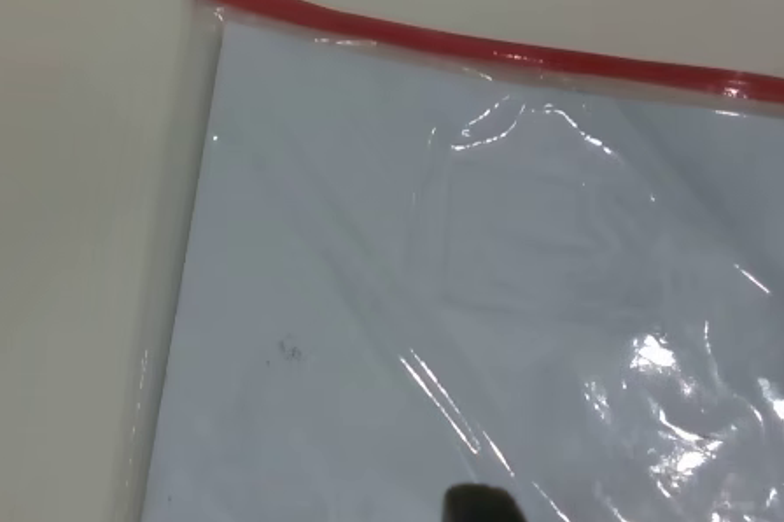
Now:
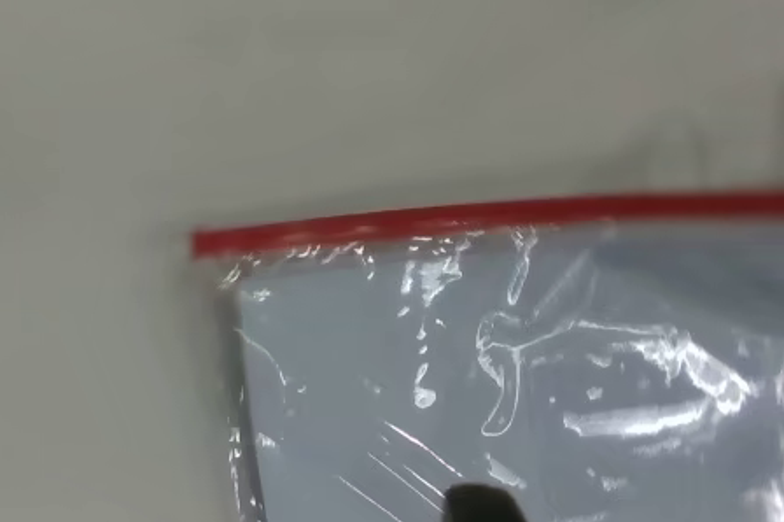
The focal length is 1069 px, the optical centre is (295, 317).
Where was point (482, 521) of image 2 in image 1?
on the gripper
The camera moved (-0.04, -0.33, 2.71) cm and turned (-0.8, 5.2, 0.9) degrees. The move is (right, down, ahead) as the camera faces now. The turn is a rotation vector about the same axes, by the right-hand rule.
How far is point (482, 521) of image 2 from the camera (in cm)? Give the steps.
Match in image 1: it moves with the camera, so can't triangulate
Estimated depth: about 11.3 cm
